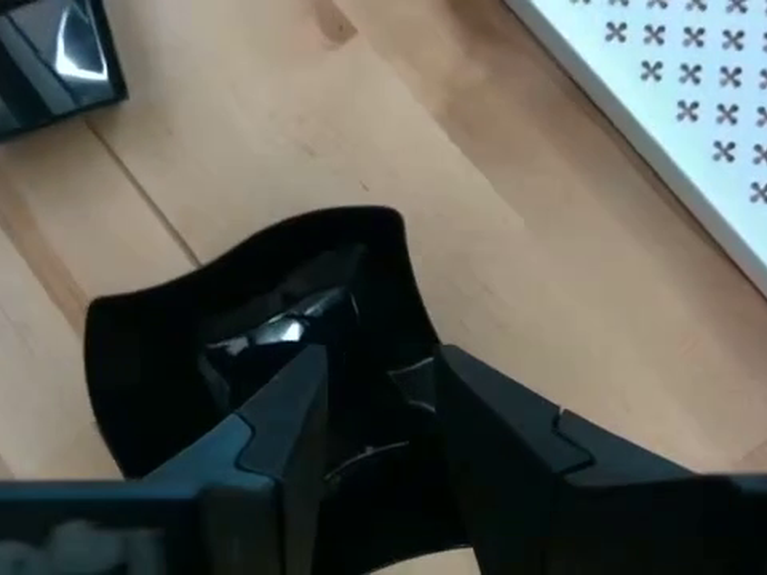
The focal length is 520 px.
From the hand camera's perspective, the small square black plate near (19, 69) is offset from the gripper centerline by 2.4 inches up.
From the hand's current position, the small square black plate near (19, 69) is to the left.
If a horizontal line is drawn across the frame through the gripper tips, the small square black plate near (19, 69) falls above it.
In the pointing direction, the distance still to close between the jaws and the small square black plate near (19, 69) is 3.0 inches.
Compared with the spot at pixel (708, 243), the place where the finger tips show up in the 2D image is lower.
